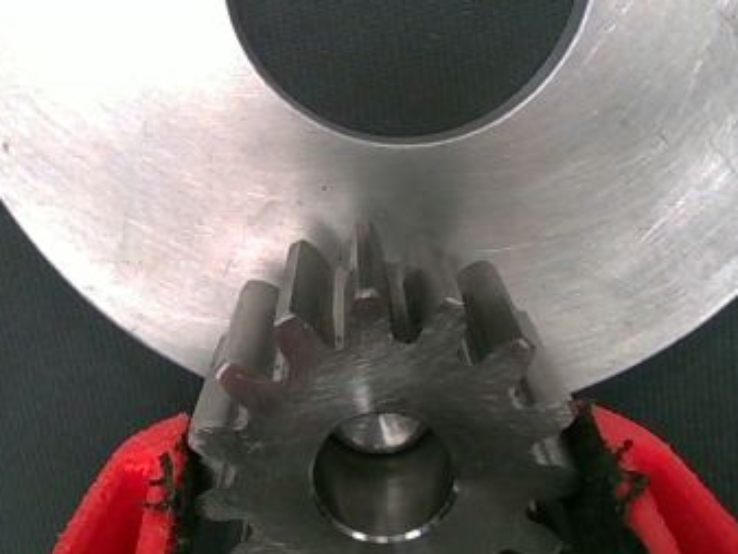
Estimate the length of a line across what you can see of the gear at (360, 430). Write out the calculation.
Real span ≈ 3.9 cm
Edge pixels: (207, 384), (566, 492)
Span in pixels = √((566 − 207)² + (492 − 384)²) = 375 px
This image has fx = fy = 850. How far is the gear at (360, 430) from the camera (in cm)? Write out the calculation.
Distance = focal length × real span / span in pixels = 850 × 3.9 / 375 = 8.8 cm
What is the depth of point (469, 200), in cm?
12.1
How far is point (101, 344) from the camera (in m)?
0.134
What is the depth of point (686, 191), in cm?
12.0
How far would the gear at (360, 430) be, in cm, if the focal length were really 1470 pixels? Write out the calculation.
Distance = focal length × real span / span in pixels = 1470 × 3.9 / 375 = 15.3 cm
